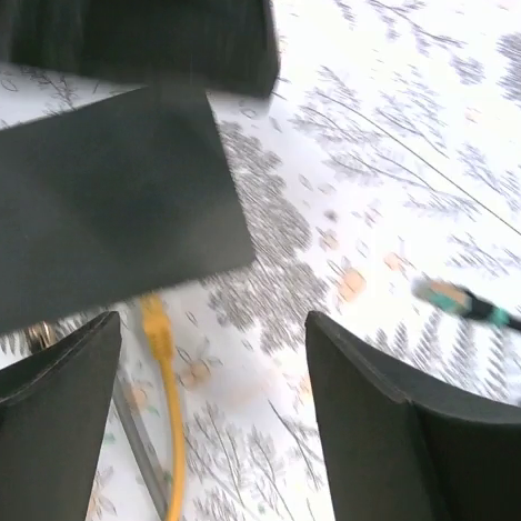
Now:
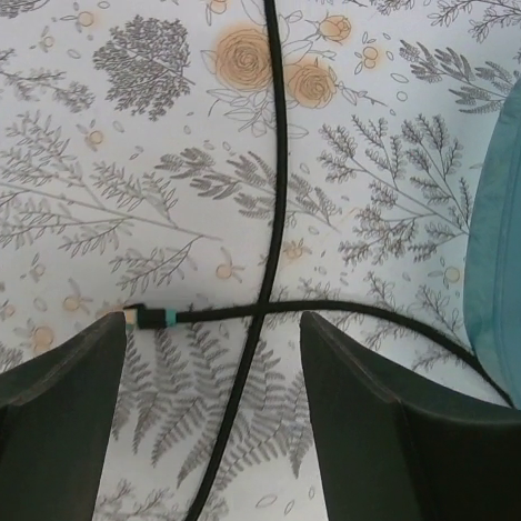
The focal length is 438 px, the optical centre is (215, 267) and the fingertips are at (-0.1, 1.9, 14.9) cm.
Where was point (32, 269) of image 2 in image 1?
[367, 211]
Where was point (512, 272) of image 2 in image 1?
out of view
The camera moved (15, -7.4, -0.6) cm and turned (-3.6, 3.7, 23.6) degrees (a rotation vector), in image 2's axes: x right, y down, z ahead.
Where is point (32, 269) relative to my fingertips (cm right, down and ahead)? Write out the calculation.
In image 1: (367, 211)
Lens distortion: small
Corrected for the turn = (367, 211) rotated by (3.6, -3.7, -23.6) degrees = (298, 134)
Disparity in x = 298 - 32 = 266 px
Pixels from centre = 298 - 215 = 83 px
Depth = (focal length * move right - pixels from centre * move ahead) / disparity = (438 * 15 - 83 * (-0.6)) / 266 = (6570 - (-49.8)) / 266 = 6619.8 / 266 = 24.9 cm
Right of the camera = (x - centre x) * depth / focal length = (32 - 215) * 24.9 / 438 = -10.4 cm
Down from the camera = (y - centre y) * depth / focal length = (269 - 267) * 24.9 / 438 = 0.1 cm
From the fingertips = (right, down, depth) - fingertips = (-10.4, 0.1, 24.9) - (-0.1, 1.9, 14.9) = (-10.3, -1.8, 10.0) cm
Would the fingertips close on that exact spot? no
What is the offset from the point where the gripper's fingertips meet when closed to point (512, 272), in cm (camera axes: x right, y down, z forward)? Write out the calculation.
In image 1: out of view, so can't triangulate
Depth by eye ≈ 19.4 cm
Right of the camera ≈ 13.3 cm
Down from the camera ≈ 0.3 cm
From the fingertips = (right, down, depth) - fingertips = (13.3, 0.3, 19.4) - (-0.1, 1.9, 14.9) = (13.4, -1.6, 4.5) cm
Would the fingertips close on that exact spot? no
